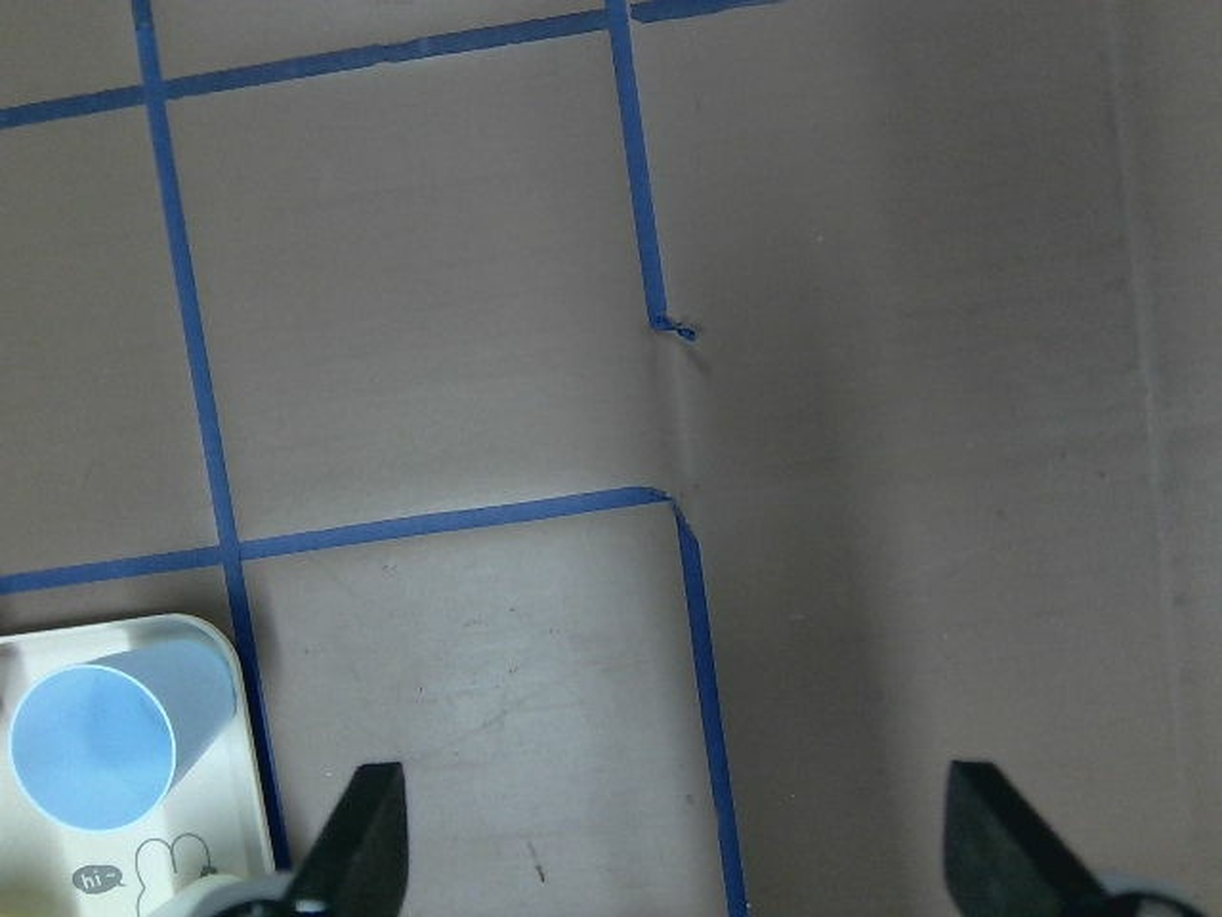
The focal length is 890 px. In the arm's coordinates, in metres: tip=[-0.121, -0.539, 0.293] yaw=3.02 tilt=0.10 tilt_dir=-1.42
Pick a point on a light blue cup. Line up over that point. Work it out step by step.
Light blue cup: pixel (111, 726)
Spot straight below the gripper: (660, 562)
Gap right in the image ≈ -0.279 m
Gap up in the image ≈ -0.077 m
Image right, in the arm's axes = (cos(yaw), sin(yaw)) = (cos(3.02), sin(3.02)) = (-0.993, 0.121)
Image up, in the arm's axes = (-sin(yaw), cos(yaw)) = (-0.121, -0.993)
Move = gap right · image right + gap up · image up = -0.279 · (-0.993, 0.121) + (-0.077) · (-0.121, -0.993) = (0.286, 0.043) m
Goal = tip + move = (-0.121, -0.539) + (0.286, 0.043) = (0.165, -0.496) m
Length of the move = √(0.286² + 0.043²) = 0.289 m
Lined up before moving (within 0.02 m)? 0.289 ≥ 0.02, so no
